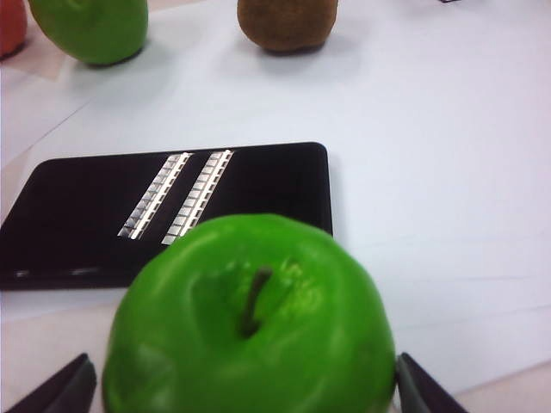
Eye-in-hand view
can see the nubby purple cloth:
No.
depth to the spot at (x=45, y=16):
271 mm.
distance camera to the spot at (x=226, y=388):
87 mm.
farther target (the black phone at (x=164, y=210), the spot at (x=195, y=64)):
The spot at (x=195, y=64).
